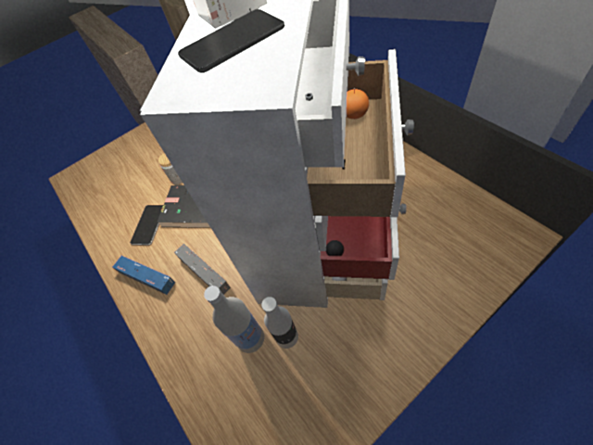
- Guess how far the phone @ 230,40 is from the lens. I need it in inches.
- In this image, the depth of the phone @ 230,40 is roughly 19.3 inches.
- Judge whether the bottle @ 280,324 lies more than 20 inches away from the camera. (yes/no)
- Yes.
- What distance is the box @ 144,274 from the camera at in inches?
- The box @ 144,274 lies at roughly 40.3 inches from the camera.
- distance from camera to pixel 125,315 in inches?
- The depth of pixel 125,315 is 39.5 inches.
- Give the range difference of pixel 565,95 relative to pixel 103,175. I need it in inches.
- Depth-wise, pixel 565,95 exceeds pixel 103,175 by 8.9 inches.
- Need the closer of pixel 563,57 and pixel 307,242 to the camera.
- Comparing how far pixel 563,57 and pixel 307,242 are from the camera, the nearer is pixel 307,242.
- What's the range from the camera to pixel 447,339 in inches?
- The z-distance from the camera to pixel 447,339 is 33.5 inches.
- In this photo, does pixel 44,289 lie less than 50 inches from the point the shot was taken from? (yes/no)
- No.
